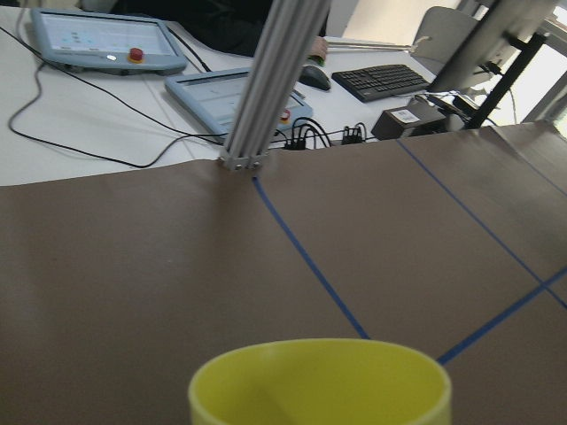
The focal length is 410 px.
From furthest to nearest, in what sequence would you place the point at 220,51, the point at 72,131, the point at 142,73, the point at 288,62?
1. the point at 220,51
2. the point at 142,73
3. the point at 72,131
4. the point at 288,62

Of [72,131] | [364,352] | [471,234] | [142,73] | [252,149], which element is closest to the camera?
[364,352]

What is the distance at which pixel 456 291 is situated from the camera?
0.62 m

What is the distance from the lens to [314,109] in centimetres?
103.2

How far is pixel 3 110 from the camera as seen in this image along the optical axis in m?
0.68

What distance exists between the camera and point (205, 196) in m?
0.56

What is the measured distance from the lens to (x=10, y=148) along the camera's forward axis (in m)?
0.62

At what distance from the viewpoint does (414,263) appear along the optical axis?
62.9cm

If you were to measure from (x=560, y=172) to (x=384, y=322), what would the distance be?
966mm

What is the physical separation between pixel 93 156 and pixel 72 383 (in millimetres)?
426

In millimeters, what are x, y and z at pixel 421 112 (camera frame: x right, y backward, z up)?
(361, -1077, 268)

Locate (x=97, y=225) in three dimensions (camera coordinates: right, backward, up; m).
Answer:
(-0.210, -0.465, -0.013)

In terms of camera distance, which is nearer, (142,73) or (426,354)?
(426,354)

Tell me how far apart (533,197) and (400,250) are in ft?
1.78

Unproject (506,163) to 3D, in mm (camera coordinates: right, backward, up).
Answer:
(579, -1069, 132)

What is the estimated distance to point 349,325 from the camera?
1.625 ft

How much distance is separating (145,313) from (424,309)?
0.37 m

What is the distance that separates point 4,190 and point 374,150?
64.4 cm

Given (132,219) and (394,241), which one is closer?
(132,219)

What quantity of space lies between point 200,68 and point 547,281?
34.32 inches

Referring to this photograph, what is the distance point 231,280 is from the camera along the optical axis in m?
0.48

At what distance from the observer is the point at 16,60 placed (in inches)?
30.50
